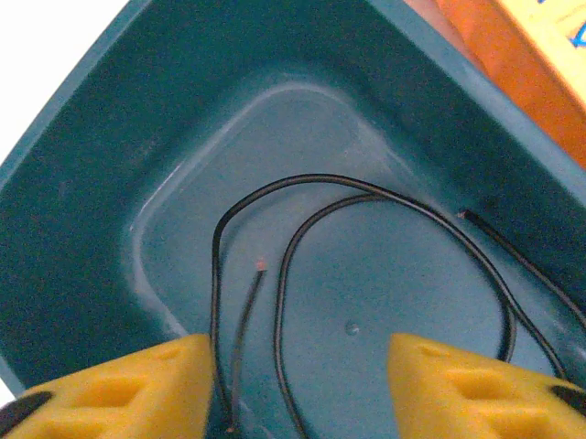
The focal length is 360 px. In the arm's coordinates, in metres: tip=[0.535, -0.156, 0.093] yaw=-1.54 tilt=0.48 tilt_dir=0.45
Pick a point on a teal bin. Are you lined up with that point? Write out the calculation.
Teal bin: at (200, 102)
Spot straight below the gripper: (330, 296)
Gap right in the picture ≈ -0.049 m
Gap up in the picture ≈ 0.081 m
Picture right, in the arm's axes = (cos(yaw), sin(yaw)) = (cos(-1.54), sin(-1.54)) = (0.031, -1.000)
Picture up, in the arm's axes = (-sin(yaw), cos(yaw)) = (1.000, 0.031)
Move = gap right * picture right + gap up * picture up = -0.049 * (0.031, -1.000) + 0.081 * (1.000, 0.031) = (0.079, 0.052) m
Goal = tip + move = (0.535, -0.156) + (0.079, 0.052) = (0.614, -0.104) m
Distance to move = sqrt(0.079^2 + 0.052^2) = 0.095 m
Lined up (within 0.02 m)? 0.095 >= 0.02, so no
